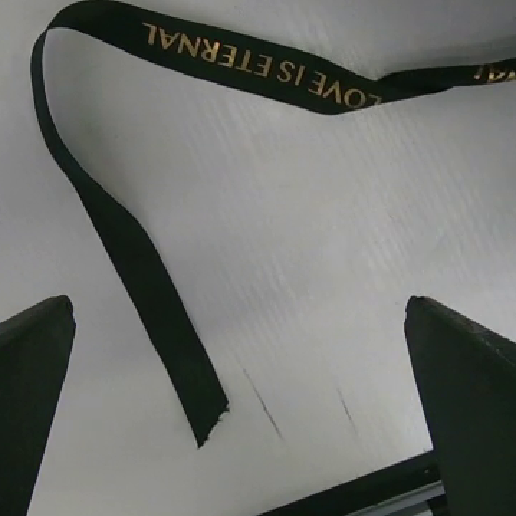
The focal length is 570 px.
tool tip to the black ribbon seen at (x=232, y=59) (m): 0.15
